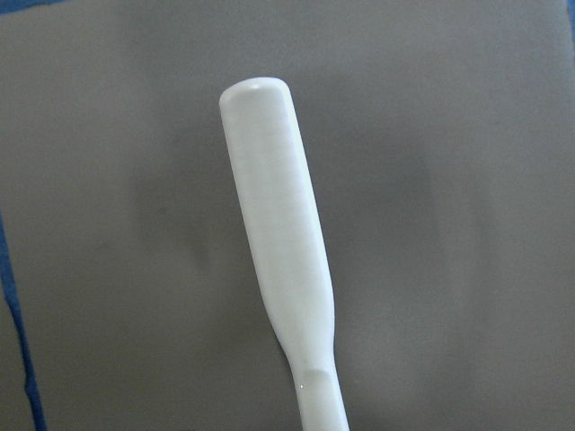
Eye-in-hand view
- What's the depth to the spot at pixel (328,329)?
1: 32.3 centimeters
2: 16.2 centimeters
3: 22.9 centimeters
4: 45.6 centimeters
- 3
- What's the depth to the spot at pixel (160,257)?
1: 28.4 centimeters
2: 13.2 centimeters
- 1
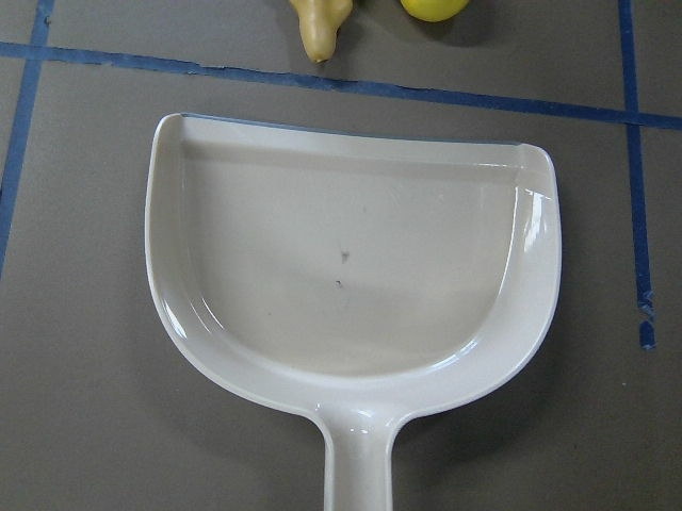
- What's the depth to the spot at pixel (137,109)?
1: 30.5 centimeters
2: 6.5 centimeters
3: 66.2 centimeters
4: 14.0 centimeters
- 1
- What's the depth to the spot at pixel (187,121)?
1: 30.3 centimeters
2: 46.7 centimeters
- 1
